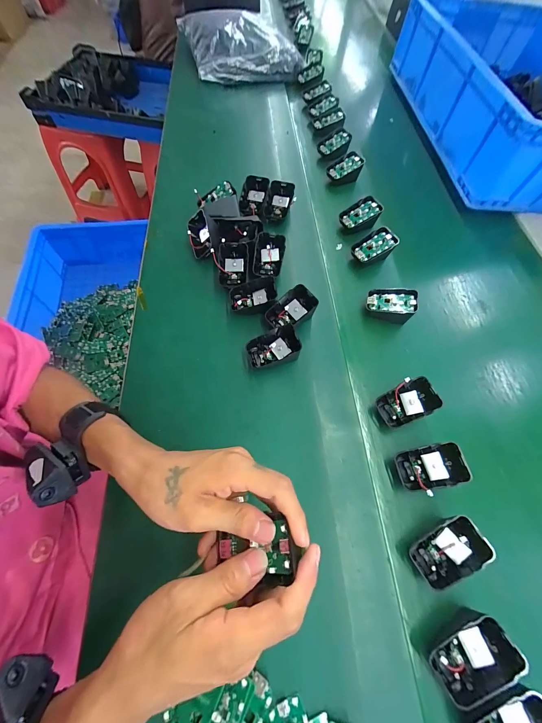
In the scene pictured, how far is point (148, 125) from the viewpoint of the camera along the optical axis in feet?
3.219

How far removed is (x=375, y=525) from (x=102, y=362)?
0.730 m

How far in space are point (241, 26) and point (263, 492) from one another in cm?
125.5

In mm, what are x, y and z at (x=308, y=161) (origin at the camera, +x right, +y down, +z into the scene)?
(84, -448, 639)

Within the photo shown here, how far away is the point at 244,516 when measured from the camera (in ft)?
0.684

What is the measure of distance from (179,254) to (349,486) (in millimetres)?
420

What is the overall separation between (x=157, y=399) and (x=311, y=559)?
26.7 centimetres

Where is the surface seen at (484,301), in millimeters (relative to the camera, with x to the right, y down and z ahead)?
(347, -98, 466)

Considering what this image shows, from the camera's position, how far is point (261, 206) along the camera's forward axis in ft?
1.656

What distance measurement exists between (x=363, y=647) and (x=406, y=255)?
2.822ft

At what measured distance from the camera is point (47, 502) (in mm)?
236

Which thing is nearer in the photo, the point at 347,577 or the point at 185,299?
the point at 347,577

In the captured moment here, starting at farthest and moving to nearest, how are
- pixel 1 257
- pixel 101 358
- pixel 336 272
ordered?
pixel 1 257 > pixel 101 358 > pixel 336 272

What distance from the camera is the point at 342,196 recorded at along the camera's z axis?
23.16 inches

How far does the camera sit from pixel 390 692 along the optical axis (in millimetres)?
248

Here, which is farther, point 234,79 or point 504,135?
point 234,79

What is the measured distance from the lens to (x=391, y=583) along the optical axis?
0.283m

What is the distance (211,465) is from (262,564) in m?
0.077

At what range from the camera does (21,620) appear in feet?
0.954

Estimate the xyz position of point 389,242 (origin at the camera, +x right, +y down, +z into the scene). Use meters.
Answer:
(0.195, -0.195, 0.469)

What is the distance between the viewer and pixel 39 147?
162.7cm

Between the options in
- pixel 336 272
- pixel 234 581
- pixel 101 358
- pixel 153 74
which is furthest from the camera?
pixel 153 74
